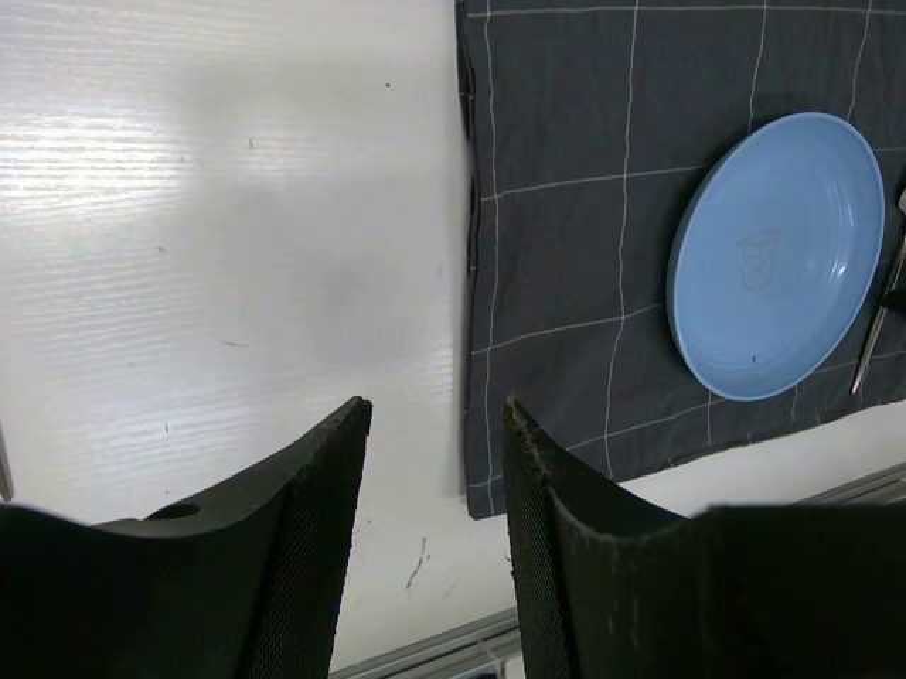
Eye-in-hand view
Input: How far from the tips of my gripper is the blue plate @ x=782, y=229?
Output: 36.5 cm
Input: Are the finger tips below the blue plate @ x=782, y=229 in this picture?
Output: yes
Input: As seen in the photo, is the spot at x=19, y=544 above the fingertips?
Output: no
